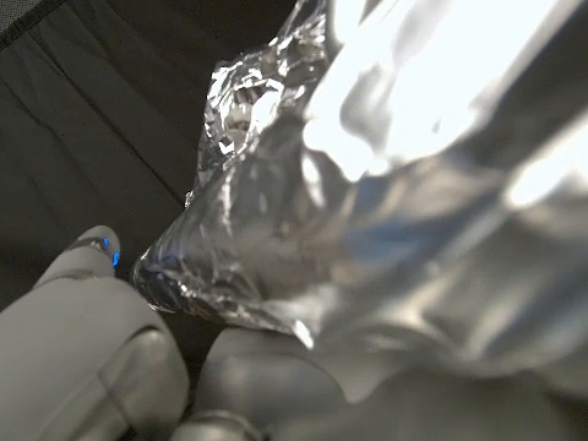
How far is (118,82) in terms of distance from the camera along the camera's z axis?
501 mm

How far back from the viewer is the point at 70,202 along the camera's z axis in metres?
0.461

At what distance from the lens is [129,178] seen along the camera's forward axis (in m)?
0.479

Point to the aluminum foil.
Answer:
(407, 184)

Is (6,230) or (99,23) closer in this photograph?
(6,230)

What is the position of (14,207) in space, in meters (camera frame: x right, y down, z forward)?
(-0.531, -0.023, 0.445)

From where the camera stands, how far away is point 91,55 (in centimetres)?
50.5

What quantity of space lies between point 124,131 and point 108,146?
0.132 feet

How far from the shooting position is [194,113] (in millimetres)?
507

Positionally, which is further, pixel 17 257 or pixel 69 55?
pixel 69 55

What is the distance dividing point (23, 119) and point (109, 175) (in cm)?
21.1

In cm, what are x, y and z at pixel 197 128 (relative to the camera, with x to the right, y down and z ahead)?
(-18.5, -16.3, 50.3)

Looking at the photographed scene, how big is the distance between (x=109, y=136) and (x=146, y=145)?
7.6 cm

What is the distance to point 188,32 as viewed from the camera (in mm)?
532

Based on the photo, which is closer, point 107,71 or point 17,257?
point 17,257

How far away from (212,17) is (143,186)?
344 millimetres

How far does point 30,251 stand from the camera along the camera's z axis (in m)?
0.439

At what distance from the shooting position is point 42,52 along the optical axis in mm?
495
